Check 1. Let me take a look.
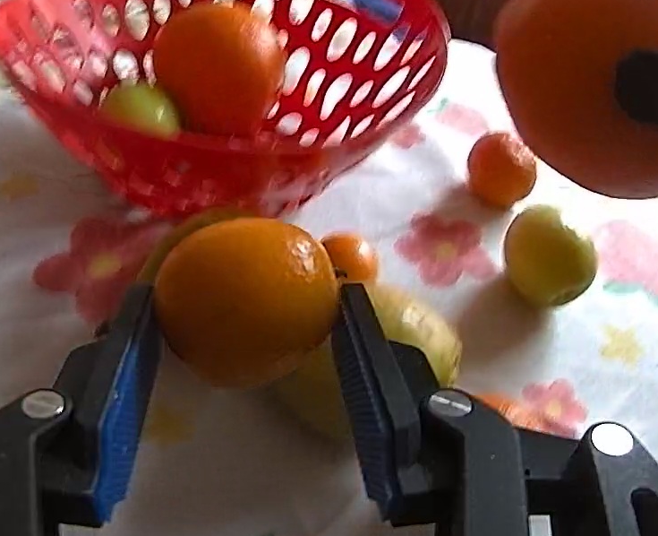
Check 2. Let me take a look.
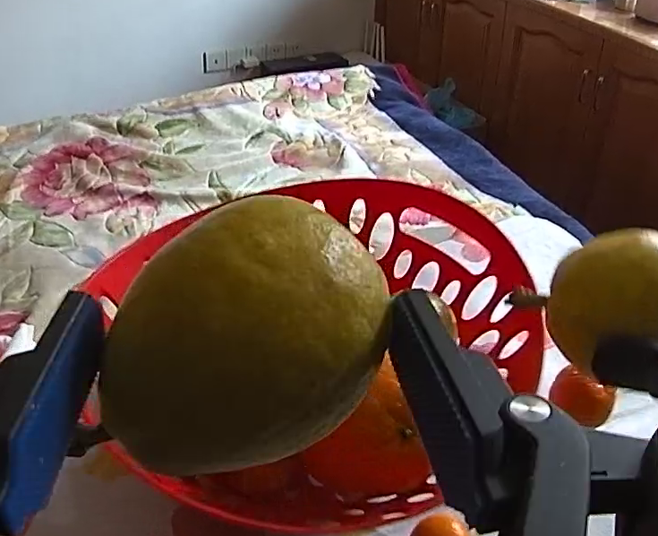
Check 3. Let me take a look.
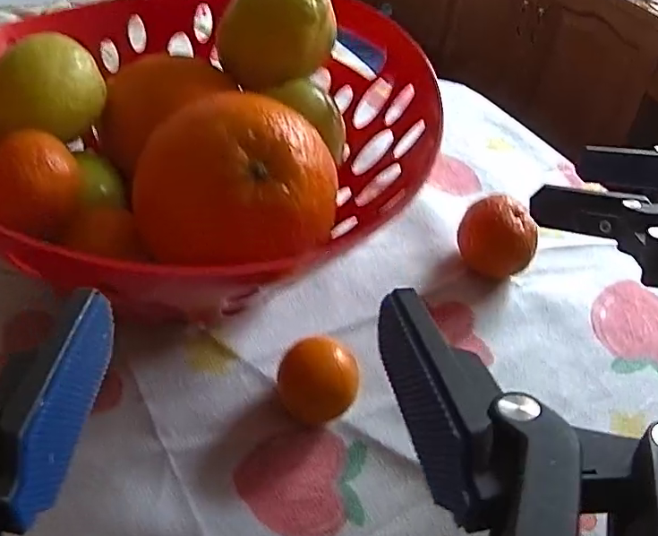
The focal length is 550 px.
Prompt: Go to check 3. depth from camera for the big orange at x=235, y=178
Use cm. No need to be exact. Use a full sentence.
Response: The big orange at x=235, y=178 lies at roughly 17 cm from the camera.

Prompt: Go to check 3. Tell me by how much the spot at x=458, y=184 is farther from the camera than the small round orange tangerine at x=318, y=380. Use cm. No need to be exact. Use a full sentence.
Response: The spot at x=458, y=184 is farther from the camera than the small round orange tangerine at x=318, y=380 by 15 cm.

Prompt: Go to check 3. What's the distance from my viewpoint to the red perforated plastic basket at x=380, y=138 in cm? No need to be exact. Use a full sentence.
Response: The z-distance from the camera to the red perforated plastic basket at x=380, y=138 is 27 cm.

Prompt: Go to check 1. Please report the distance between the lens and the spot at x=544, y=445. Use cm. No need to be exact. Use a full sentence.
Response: By my estimate, the spot at x=544, y=445 is 8 cm from the camera.

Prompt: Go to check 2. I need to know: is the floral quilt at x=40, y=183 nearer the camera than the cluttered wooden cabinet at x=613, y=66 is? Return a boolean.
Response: true

